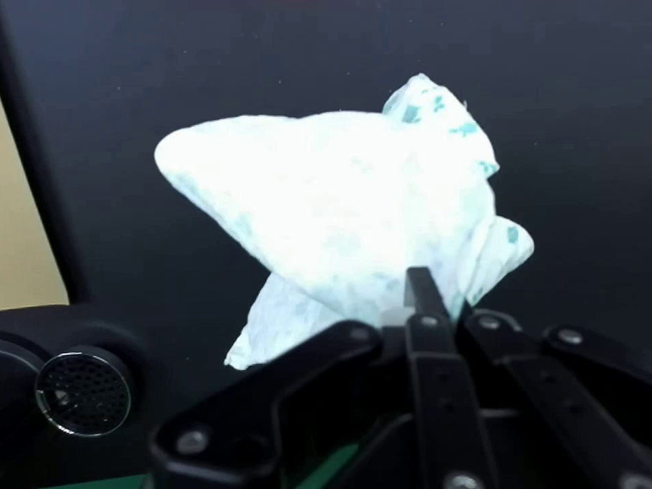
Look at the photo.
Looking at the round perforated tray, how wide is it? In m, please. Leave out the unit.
0.095

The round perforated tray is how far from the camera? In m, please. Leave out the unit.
0.479

